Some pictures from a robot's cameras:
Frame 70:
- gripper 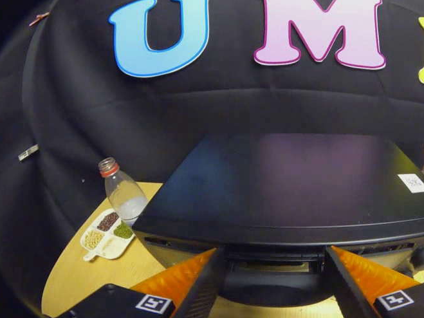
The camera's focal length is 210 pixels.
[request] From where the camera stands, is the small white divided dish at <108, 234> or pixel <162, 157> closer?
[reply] small white divided dish at <108, 234>
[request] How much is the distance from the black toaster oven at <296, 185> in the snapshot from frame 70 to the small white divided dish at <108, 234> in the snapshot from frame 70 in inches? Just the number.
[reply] 16.6
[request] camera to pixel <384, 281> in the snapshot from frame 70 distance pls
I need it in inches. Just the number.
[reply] 2.3
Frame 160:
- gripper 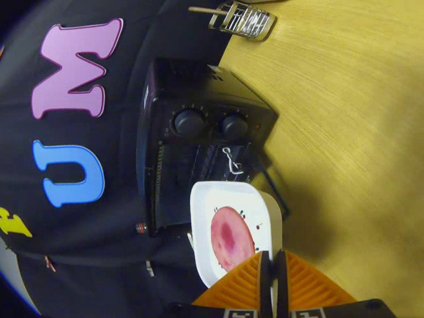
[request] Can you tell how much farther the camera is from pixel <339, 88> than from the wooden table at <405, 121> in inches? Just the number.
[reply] 2.6
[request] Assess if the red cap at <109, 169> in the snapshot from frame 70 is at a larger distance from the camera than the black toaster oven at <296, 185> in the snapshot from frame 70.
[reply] yes
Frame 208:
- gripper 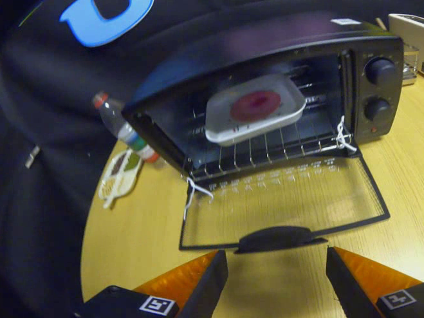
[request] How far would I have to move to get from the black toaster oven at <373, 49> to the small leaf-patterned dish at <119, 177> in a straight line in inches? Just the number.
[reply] 21.6
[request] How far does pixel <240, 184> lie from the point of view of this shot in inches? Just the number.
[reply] 12.0
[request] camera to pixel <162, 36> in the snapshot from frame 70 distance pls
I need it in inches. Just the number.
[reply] 18.5
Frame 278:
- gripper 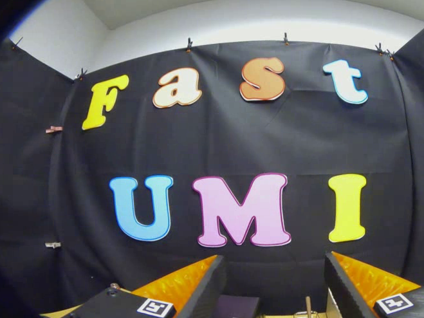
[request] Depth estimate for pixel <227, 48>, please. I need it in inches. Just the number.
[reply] 37.1
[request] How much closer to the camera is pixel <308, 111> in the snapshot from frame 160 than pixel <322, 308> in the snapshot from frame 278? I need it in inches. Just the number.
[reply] 13.5
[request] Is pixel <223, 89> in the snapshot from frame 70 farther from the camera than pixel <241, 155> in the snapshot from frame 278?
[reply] no
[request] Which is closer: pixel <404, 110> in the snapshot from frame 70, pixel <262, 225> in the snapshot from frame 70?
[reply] pixel <262, 225> in the snapshot from frame 70
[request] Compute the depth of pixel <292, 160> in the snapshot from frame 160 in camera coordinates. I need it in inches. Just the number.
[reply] 9.8
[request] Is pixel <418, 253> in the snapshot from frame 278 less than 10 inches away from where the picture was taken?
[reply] no
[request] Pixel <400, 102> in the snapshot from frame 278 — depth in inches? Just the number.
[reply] 26.5
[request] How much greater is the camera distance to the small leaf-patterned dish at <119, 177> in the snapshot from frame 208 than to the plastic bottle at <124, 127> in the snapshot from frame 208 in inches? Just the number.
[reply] 4.8
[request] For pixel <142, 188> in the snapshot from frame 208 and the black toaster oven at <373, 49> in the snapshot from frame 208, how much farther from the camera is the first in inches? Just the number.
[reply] 11.4
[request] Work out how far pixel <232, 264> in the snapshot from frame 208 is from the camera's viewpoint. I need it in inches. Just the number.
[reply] 9.2
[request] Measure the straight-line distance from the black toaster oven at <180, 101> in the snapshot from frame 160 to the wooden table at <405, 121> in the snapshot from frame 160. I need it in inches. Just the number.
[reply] 8.9
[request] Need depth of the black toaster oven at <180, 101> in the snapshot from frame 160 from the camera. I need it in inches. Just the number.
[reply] 8.6
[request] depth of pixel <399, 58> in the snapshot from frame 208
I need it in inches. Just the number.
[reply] 4.8
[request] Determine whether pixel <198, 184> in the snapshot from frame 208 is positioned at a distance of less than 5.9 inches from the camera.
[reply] no
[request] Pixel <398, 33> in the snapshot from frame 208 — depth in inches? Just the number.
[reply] 9.4
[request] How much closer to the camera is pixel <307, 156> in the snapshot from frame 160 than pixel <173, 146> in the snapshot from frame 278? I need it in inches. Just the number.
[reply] 25.8
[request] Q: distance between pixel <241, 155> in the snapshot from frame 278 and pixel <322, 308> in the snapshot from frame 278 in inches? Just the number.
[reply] 33.9
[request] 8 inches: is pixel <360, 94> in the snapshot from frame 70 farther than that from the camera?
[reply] yes
